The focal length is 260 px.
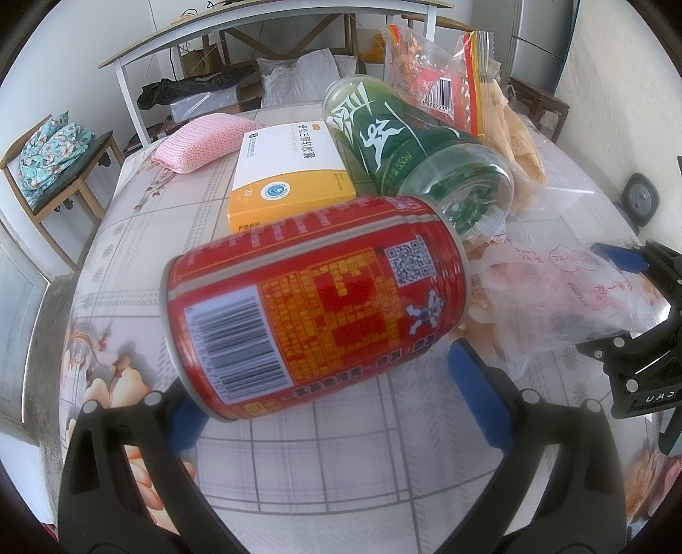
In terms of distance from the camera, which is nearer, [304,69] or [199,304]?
[199,304]

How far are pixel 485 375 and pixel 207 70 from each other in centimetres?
179.3

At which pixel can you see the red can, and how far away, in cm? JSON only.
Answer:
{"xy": [315, 307], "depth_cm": 7.8}

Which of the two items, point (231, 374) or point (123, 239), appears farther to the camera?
point (123, 239)

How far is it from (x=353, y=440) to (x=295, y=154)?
0.179 m

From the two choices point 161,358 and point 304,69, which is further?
point 304,69

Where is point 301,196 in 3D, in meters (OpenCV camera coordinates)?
(-0.022, -0.042, 0.140)

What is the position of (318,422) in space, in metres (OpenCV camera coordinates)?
(-0.012, 0.076, 0.117)

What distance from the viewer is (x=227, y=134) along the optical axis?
8.56 inches

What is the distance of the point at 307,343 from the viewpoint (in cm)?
7.8

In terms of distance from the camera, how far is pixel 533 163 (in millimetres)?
180

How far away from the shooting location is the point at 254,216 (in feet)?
0.449

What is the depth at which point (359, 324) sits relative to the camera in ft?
0.268

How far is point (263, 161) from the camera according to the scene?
165 millimetres

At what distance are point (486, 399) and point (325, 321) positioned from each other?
0.062 m

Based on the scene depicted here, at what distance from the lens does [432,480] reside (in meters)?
0.094

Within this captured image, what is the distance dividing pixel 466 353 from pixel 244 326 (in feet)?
0.281

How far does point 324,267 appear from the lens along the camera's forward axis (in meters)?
0.082
